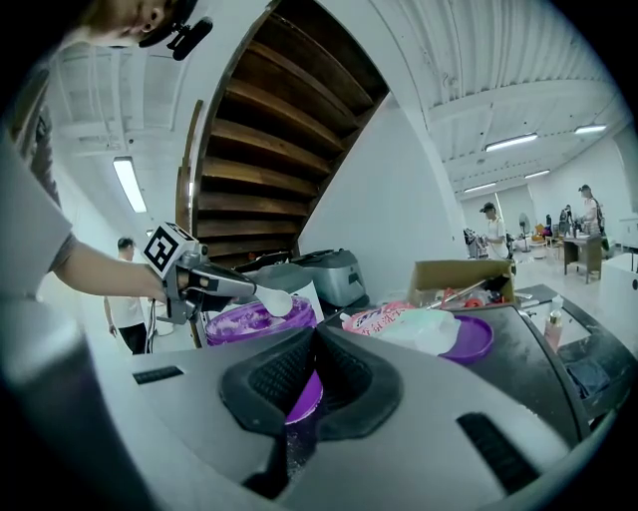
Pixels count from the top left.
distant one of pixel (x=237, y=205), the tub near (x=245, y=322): pixel (x=237, y=205)
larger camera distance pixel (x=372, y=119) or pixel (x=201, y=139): pixel (x=372, y=119)
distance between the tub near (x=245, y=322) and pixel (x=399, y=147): 1613 mm
